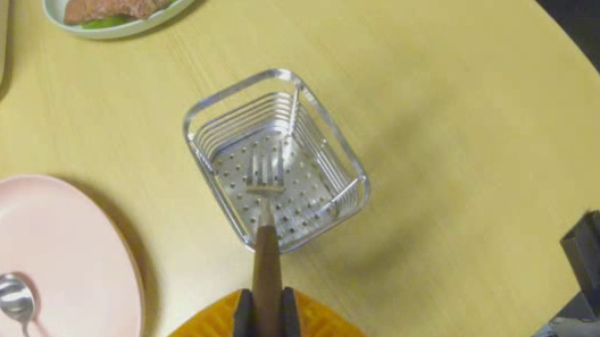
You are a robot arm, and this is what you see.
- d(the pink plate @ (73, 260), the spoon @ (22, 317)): 0.08 meters
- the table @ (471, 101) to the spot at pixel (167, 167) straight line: 0.29 meters
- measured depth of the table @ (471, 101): 0.34 meters
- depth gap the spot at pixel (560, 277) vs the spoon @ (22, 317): 0.06 meters
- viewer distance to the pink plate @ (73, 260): 0.25 meters
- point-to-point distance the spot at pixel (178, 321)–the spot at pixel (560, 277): 0.35 meters
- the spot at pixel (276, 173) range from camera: 0.29 meters
